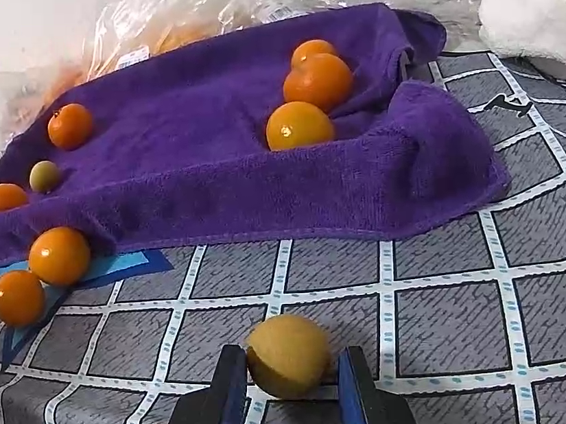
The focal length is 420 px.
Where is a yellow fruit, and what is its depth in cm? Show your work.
Position in the image: (287, 355)
Edge pixels: (281, 313), (297, 398)
Span in pixels = √((297 - 281)² + (398 - 313)²) = 86 px
True span ≈ 2.6 cm
Depth = focal length · true span / span in pixels = 420 · 2.6 / 86 = 12.7 cm
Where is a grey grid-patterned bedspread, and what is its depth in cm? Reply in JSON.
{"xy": [558, 333], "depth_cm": 11.5}
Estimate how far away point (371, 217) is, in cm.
16.5
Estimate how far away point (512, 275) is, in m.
0.135
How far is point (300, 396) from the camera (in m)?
0.120
